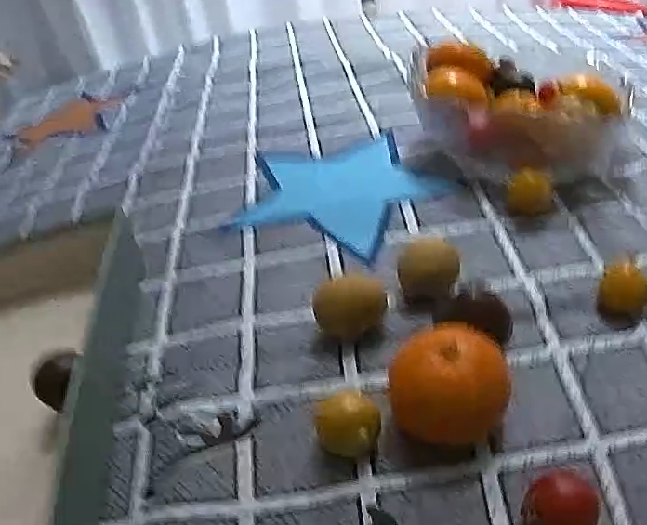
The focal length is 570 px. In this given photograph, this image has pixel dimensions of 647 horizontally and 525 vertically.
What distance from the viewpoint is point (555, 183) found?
28.9 cm

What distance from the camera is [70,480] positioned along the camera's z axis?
0.504 feet

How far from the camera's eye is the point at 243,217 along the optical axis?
30.1 centimetres

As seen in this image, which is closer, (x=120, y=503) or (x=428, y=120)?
(x=120, y=503)

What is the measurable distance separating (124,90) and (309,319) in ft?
1.352

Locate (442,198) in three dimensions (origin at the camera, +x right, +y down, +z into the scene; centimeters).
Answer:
(6.0, -3.4, 29.0)

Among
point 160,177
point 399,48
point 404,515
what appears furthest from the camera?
point 399,48

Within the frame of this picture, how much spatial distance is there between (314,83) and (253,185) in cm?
16.1

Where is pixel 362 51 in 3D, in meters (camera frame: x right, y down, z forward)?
(0.035, -0.196, 0.502)

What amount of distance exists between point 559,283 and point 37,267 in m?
0.247

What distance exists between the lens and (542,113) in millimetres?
264

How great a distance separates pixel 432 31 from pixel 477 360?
18.09 inches

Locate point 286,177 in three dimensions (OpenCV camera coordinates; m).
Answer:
(-0.021, -0.050, 0.329)

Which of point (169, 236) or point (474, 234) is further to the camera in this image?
point (169, 236)

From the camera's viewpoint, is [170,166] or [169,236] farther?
[170,166]

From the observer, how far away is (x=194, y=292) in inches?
10.16

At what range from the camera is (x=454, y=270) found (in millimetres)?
223

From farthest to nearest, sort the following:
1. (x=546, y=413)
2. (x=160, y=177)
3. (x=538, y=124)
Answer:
(x=160, y=177), (x=538, y=124), (x=546, y=413)

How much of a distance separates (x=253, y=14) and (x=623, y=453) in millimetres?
1559

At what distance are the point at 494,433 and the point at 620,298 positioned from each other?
3.16 inches

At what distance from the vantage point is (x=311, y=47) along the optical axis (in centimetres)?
53.1

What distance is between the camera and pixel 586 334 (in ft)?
0.673

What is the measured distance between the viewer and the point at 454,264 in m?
0.223
